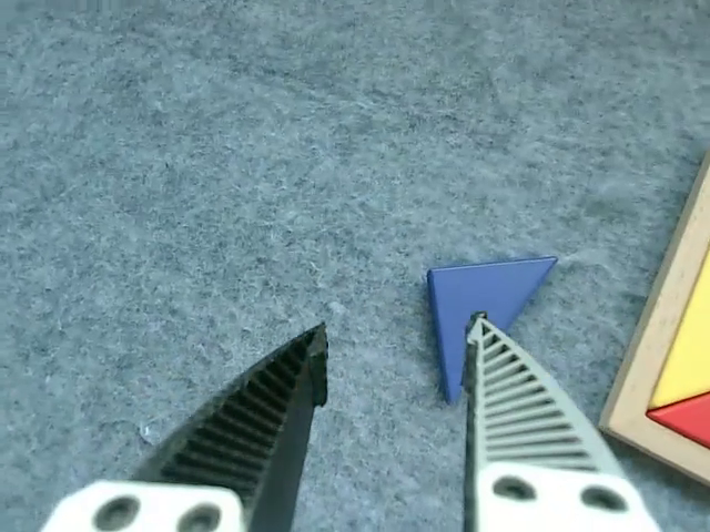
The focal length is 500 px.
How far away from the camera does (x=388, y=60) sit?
0.22 metres

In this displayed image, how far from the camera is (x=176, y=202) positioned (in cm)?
20.3

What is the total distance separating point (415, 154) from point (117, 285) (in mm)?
128

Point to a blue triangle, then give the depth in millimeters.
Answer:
(477,294), 177 millimeters

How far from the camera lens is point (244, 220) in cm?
19.9

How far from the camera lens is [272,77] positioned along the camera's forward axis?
0.713 feet

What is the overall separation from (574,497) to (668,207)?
0.519 ft

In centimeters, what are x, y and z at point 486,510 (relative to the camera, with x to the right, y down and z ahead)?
(1.8, 3.4, 7.0)

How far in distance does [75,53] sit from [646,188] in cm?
25.0

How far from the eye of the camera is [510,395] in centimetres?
9.7

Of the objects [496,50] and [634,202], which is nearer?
[634,202]

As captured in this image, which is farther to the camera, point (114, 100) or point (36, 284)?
point (114, 100)

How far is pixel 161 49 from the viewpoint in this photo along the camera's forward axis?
22.5cm

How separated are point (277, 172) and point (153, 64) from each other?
0.08m

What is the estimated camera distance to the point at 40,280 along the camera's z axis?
196 mm

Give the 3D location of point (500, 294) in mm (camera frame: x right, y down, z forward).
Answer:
(51, 9, 177)

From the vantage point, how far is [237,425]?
0.300 feet
